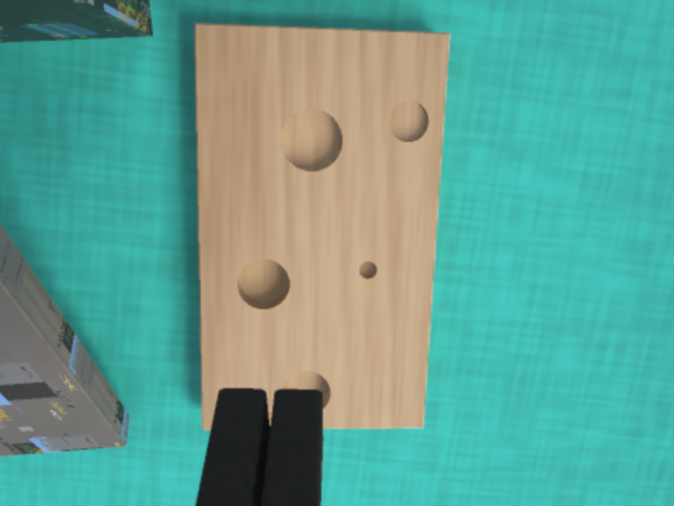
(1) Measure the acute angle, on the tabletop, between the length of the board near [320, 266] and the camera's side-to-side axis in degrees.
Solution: 88
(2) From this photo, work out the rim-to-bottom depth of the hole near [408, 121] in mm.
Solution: 3
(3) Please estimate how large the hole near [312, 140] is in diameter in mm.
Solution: 19
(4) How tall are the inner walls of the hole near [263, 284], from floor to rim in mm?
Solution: 8
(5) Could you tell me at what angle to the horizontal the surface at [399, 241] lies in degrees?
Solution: 0
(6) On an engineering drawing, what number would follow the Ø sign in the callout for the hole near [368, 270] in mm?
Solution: 6
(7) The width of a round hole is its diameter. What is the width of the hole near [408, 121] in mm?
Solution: 13
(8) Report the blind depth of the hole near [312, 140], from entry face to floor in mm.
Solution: 6
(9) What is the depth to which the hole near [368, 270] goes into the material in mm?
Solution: 4
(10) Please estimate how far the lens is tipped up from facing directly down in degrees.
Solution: 14
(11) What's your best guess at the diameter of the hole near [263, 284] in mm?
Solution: 17
